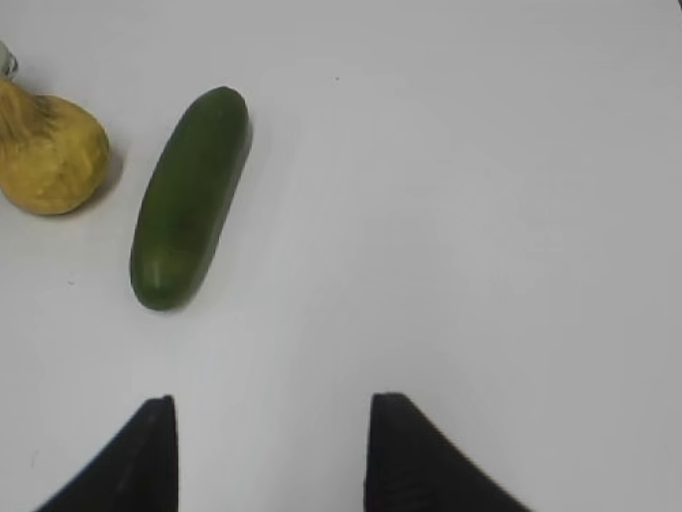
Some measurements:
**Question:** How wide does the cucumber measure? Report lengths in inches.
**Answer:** About 2.0 inches

